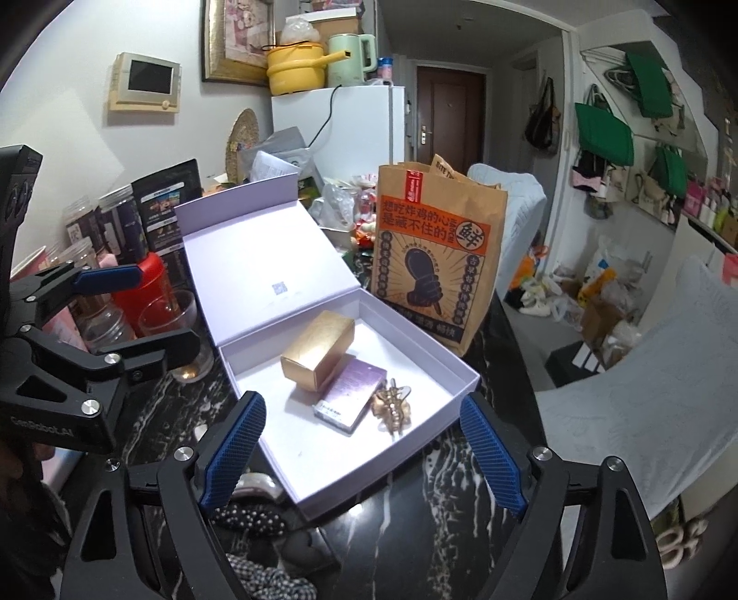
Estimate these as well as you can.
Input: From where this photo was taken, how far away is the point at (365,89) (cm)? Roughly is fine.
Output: 78 centimeters.
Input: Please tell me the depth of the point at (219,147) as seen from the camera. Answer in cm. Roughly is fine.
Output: 72 centimeters.
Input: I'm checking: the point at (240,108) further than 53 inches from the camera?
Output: Nope.
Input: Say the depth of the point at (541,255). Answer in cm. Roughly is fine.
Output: 168 centimeters.
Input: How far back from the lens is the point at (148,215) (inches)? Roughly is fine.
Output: 14 inches.
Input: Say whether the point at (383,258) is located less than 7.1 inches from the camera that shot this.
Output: Nope.
